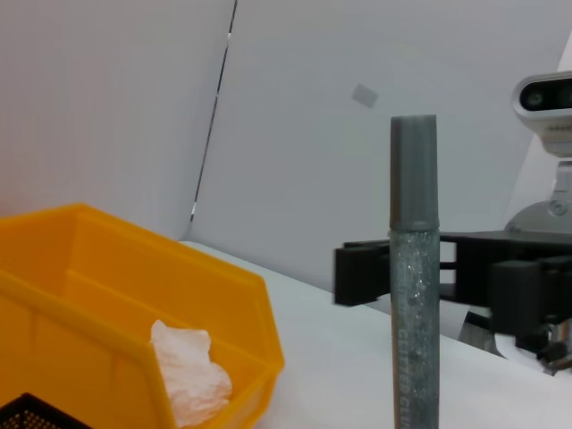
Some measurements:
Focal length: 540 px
For this image, determine the depth of the trash can near (x=106, y=295).
The trash can near (x=106, y=295) sits about 0.464 m away.
Compute the depth of the paper ball near (x=188, y=374) in camera coordinates.
Depth: 0.391 m.
Guess how far the point at (x=369, y=357) is from the lens.
That's 0.594 m.
Is the point at (x=140, y=68) more remote from the camera than the point at (x=251, y=406)? Answer yes or no.
Yes.
Can you measure the paper ball near (x=188, y=374) to the trash can near (x=106, y=295)?
Best guess: 0.119 m.
Order the point at (x=380, y=365) and the point at (x=156, y=312) by distance to the camera: which is closest?
the point at (x=156, y=312)
